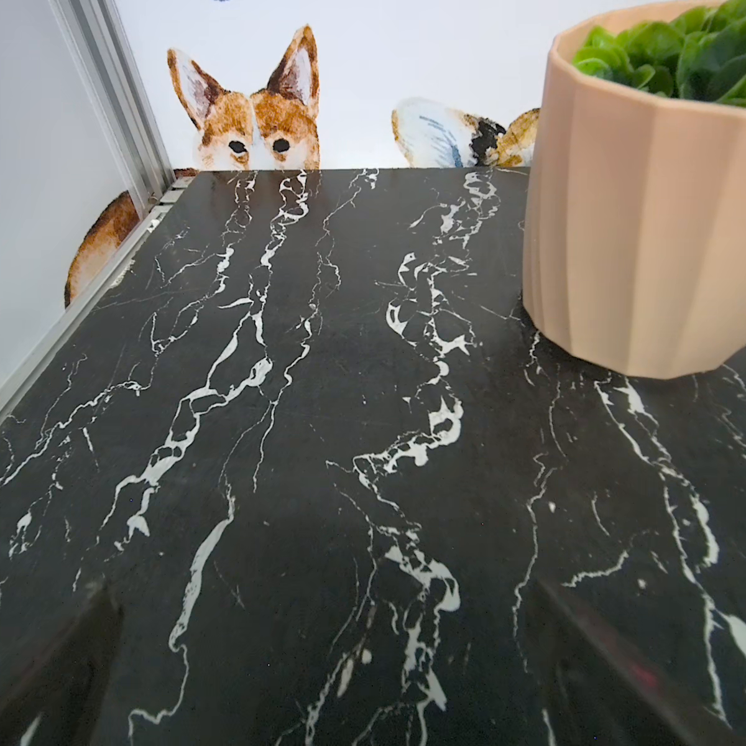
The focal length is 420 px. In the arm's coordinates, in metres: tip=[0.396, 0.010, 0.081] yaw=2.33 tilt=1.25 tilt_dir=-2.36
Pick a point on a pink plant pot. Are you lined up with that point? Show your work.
Pink plant pot: pixel (679, 246)
Spot straight below the gripper: (344, 670)
Offset right in the picture ≈ 0.129 m
Offset up in the picture ≈ 0.102 m
Picture right, in the arm's axes = (cos(yaw), sin(yaw)) = (cos(2.33), sin(2.33)) = (-0.688, 0.725)
Picture up, in the arm's axes = (-sin(yaw), cos(yaw)) = (-0.725, -0.688)
Move = offset right * picture right + offset up * picture up = 0.129 * (-0.688, 0.725) + 0.102 * (-0.725, -0.688) = (-0.163, 0.023) m
Target = tip + move = (0.396, 0.010) + (-0.163, 0.023) = (0.233, 0.033) m
Length of the move = sqrt((-0.163)^2 + 0.023^2) = 0.165 m
Lined up (within 0.02 m)? 0.165 >= 0.02, so no
